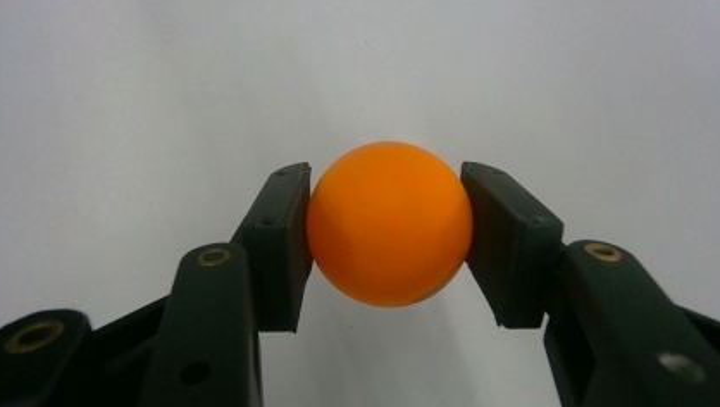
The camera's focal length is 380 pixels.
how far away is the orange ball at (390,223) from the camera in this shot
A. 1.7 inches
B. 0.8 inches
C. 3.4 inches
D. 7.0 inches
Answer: C. 3.4 inches
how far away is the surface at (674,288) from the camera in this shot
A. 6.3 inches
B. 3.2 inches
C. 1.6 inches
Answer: A. 6.3 inches
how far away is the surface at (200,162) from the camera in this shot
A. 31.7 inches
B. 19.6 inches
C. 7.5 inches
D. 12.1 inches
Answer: C. 7.5 inches
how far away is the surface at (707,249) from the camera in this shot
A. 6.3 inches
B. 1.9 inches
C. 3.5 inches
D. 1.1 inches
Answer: A. 6.3 inches
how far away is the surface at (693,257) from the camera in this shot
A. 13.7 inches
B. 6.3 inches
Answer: B. 6.3 inches
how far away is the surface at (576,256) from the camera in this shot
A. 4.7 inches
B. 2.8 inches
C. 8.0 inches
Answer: B. 2.8 inches
